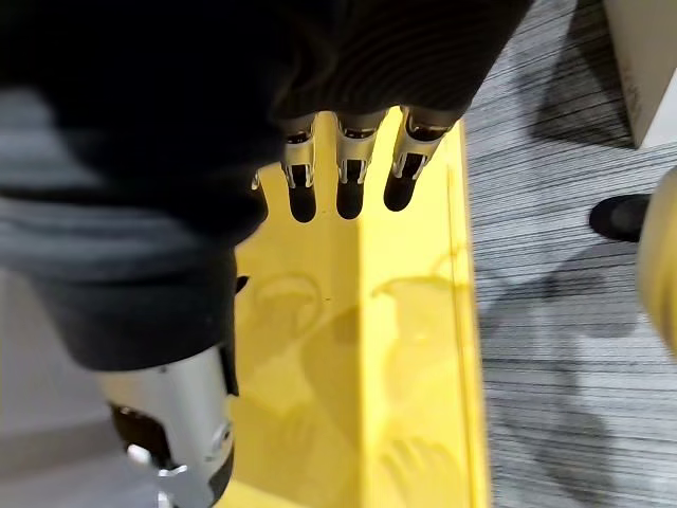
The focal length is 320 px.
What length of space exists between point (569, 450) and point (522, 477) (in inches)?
3.28

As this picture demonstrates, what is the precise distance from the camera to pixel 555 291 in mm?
523

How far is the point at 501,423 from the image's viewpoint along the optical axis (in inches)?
21.43

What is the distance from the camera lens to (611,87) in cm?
50.2

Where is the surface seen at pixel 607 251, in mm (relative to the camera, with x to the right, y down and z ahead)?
(418, -24, 486)

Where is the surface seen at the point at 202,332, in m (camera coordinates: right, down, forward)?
(-0.025, 0.013, 0.063)

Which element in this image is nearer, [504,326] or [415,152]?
[415,152]

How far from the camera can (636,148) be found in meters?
0.48

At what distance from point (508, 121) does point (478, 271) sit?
10.83 inches

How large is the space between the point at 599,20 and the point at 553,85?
0.378ft

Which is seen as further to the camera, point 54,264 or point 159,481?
point 159,481

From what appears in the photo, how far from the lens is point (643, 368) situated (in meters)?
0.45

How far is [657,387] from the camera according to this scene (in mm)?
436

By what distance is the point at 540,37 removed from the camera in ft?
1.85

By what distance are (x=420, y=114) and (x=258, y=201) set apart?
58 millimetres

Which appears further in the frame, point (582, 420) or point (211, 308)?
point (582, 420)

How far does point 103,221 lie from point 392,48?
2.41 inches

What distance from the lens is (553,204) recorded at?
0.53 metres

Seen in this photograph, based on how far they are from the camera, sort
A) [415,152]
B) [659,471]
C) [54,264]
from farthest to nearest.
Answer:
1. [659,471]
2. [415,152]
3. [54,264]

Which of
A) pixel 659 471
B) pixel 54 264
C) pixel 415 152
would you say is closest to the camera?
pixel 54 264

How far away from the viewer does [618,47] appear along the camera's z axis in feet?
1.55

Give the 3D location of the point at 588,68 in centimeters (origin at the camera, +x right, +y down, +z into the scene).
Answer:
(42.1, -32.4, 52.1)

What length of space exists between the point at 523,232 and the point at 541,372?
23.1cm
